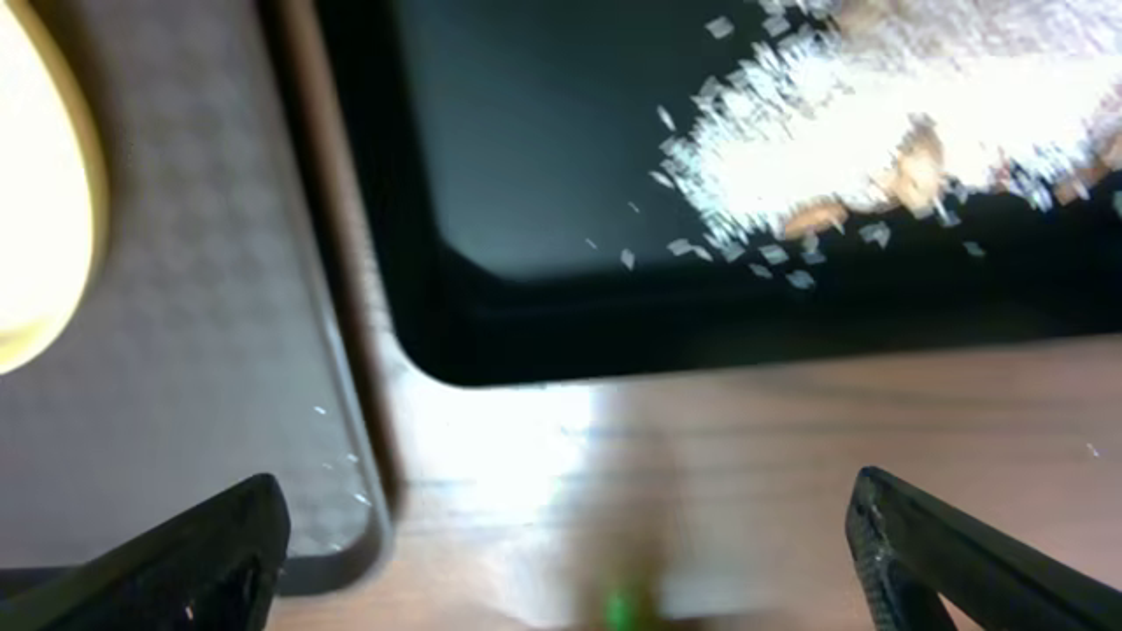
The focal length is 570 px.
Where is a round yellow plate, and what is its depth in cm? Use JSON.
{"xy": [53, 165], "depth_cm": 19.6}
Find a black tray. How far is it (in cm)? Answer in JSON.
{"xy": [504, 93], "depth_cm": 18.7}
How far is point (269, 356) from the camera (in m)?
0.229
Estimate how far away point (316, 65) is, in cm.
18.6
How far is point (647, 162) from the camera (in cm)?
19.3
